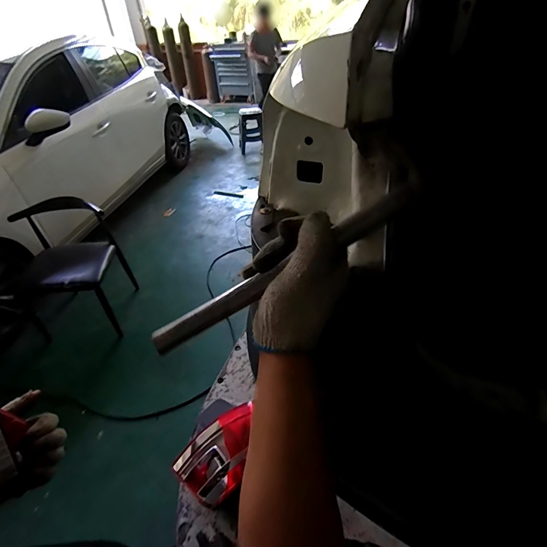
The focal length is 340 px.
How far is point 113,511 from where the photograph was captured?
1.431 m

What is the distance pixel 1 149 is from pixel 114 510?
6.723 ft

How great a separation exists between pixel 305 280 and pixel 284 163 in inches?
11.40

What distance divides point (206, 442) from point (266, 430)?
0.678 m

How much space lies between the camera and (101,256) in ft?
6.334

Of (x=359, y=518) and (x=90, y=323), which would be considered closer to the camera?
(x=359, y=518)

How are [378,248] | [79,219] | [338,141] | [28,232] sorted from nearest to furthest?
1. [378,248]
2. [338,141]
3. [28,232]
4. [79,219]

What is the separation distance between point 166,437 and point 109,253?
110.5 cm

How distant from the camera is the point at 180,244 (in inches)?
97.34

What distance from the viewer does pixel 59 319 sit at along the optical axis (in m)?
2.149

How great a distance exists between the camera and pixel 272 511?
0.320 metres

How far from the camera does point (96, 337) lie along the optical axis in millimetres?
2098

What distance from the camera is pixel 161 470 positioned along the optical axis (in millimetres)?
1548

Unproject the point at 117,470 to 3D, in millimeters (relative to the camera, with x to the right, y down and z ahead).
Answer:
(-692, 872, 1485)

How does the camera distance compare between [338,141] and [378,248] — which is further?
[338,141]

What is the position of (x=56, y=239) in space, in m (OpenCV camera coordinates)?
(-1.576, -0.244, 2.435)

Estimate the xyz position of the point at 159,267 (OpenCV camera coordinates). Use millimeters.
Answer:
(-818, -43, 2410)

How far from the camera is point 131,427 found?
1592 millimetres

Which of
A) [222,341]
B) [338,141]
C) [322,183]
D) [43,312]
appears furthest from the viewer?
[43,312]

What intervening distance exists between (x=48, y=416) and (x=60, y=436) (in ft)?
0.120

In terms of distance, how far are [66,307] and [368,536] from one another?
2131 millimetres

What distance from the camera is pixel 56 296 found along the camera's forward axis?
221.6 centimetres

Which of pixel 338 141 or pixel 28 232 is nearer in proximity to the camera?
pixel 338 141
